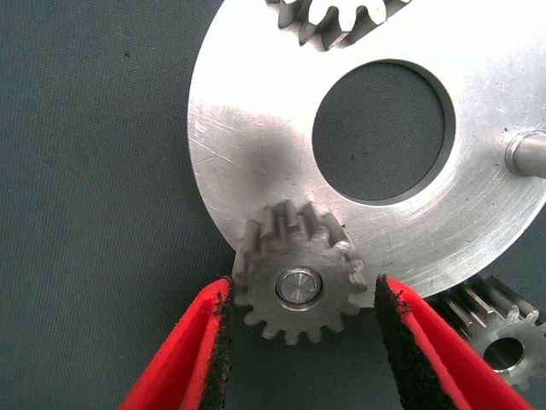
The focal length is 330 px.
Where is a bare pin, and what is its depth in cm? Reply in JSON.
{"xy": [529, 155], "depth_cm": 10.9}
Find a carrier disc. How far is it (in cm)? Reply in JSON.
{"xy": [247, 155], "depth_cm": 11.5}
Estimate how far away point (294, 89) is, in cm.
11.0
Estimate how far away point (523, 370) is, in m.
0.125
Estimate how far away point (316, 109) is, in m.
0.113
